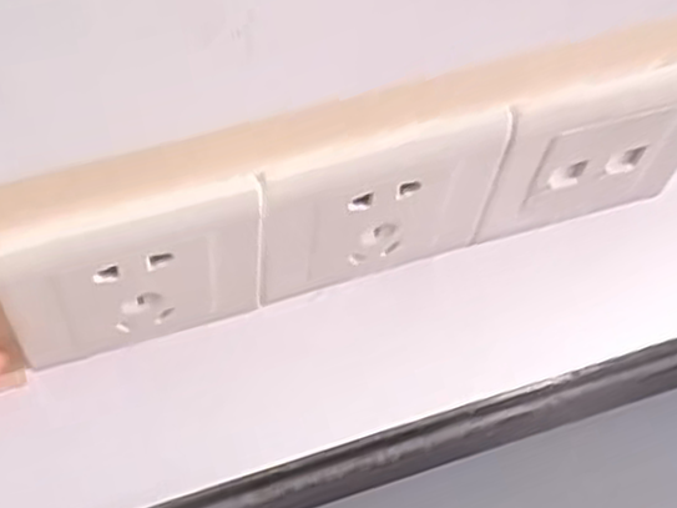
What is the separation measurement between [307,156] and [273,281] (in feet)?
0.21

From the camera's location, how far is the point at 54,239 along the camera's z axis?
27.5 cm

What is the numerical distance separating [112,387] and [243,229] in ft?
1.16

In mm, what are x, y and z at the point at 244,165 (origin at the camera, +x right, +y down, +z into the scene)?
(-28, -27, 285)

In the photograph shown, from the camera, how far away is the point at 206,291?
32.3 centimetres

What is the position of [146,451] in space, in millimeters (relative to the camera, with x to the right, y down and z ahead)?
(-128, 132, 622)

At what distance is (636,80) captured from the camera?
1.048 ft

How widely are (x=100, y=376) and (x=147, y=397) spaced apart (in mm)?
35

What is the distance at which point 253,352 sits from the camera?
0.63m

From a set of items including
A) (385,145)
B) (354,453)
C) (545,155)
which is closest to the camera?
(385,145)

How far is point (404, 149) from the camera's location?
305 millimetres

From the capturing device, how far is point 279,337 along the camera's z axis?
2.076 feet

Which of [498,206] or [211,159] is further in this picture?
[498,206]

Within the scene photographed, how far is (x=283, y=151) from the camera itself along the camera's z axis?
0.29 metres

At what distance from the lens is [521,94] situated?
1.006ft

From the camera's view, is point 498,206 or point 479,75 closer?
point 479,75

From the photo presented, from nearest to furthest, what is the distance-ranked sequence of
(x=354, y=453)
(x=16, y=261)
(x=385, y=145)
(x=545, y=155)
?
(x=16, y=261) < (x=385, y=145) < (x=545, y=155) < (x=354, y=453)

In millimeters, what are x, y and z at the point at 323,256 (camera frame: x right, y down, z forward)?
(-5, 1, 335)

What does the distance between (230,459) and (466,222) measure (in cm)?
34.0

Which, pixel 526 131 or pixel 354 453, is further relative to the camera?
pixel 354 453

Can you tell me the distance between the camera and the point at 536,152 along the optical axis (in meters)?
0.33

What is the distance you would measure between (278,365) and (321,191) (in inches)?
13.61

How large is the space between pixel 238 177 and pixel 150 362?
36.3 cm
